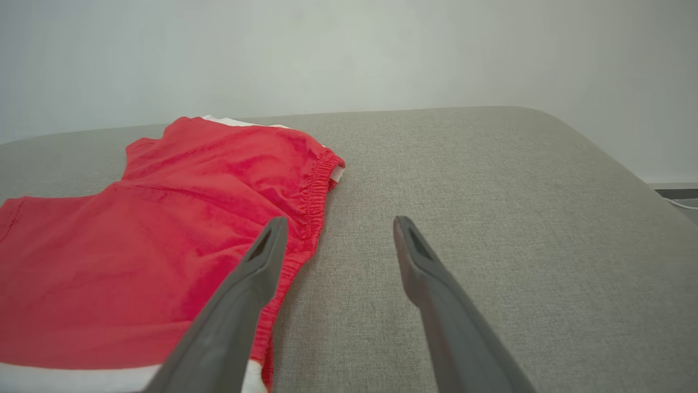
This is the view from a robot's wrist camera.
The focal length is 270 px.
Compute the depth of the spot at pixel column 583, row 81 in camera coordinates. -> about 20.2 inches
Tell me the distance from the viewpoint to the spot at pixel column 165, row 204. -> about 9.0 inches
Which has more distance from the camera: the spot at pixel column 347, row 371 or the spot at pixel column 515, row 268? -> the spot at pixel column 515, row 268
